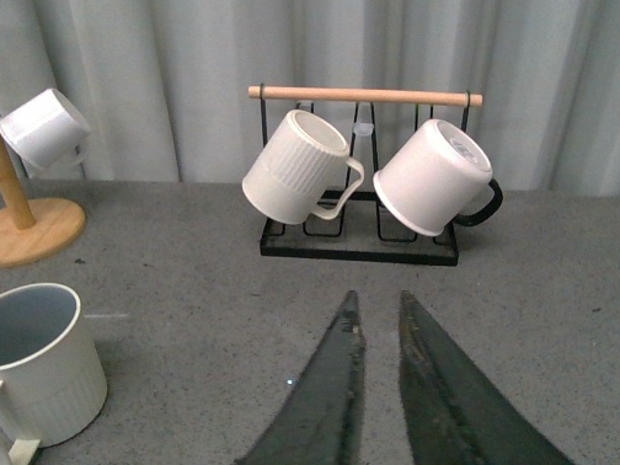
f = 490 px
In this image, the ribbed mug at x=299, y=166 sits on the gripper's left.
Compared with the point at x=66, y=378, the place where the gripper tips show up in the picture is higher.
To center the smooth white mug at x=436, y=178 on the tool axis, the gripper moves 94 millimeters to the right and 151 millimeters down.
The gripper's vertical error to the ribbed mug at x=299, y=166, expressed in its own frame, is 149 millimeters down.
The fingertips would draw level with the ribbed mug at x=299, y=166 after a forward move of 353 millimeters.
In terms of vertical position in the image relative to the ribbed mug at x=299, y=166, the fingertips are further down.
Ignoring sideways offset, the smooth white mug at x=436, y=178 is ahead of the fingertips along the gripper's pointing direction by 332 millimeters.
